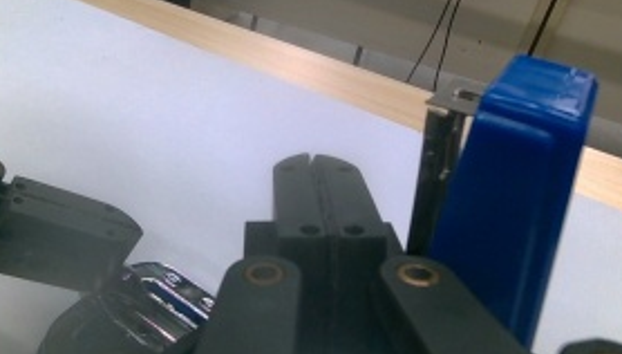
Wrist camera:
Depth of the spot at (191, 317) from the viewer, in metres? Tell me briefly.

The camera is separated from the spot at (191, 317) by 0.158 m.

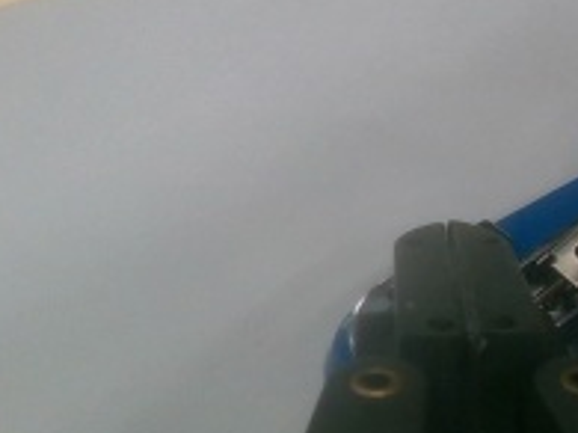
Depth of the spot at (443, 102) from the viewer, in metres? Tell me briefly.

The camera is separated from the spot at (443, 102) by 0.196 m.

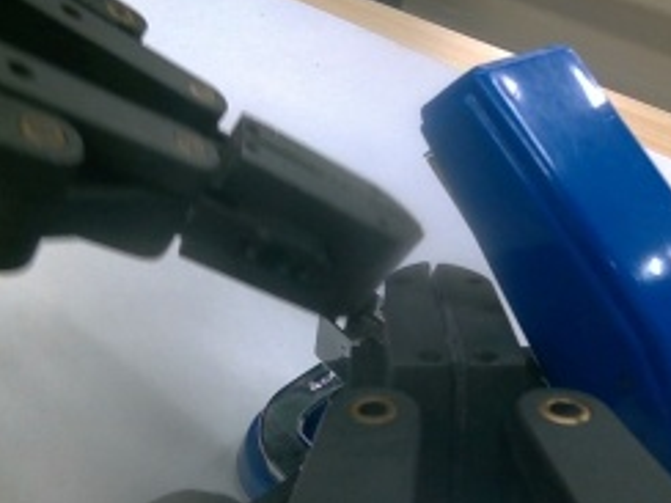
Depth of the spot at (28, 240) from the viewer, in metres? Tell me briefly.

The camera is separated from the spot at (28, 240) by 0.078 m.

